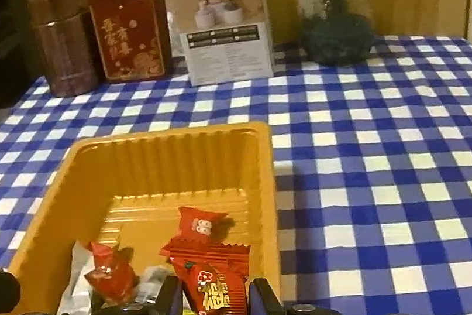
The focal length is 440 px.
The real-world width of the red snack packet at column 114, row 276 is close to 1.4 inches.
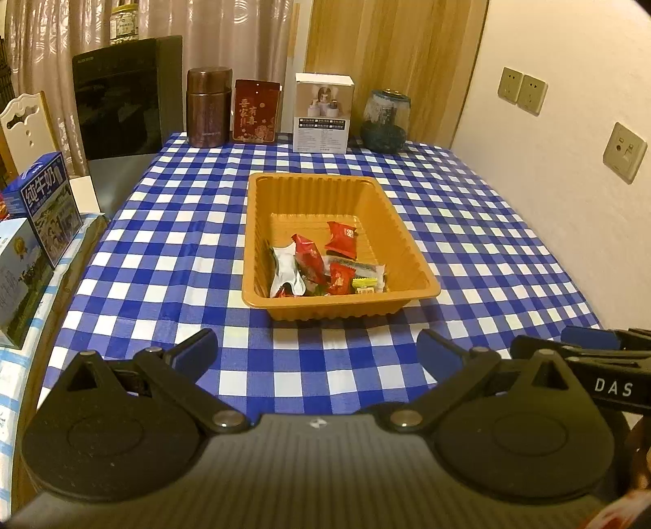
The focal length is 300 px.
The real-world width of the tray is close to 8.4 inches.
